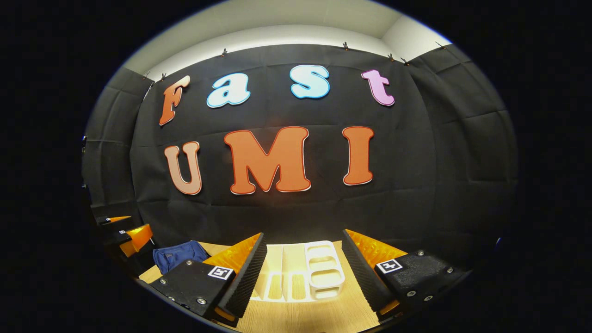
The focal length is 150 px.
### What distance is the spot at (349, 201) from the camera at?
Approximately 74.4 cm

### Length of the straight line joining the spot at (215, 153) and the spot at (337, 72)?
Approximately 88.2 cm

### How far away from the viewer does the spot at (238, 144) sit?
Approximately 71.0 cm

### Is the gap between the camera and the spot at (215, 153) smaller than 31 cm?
No

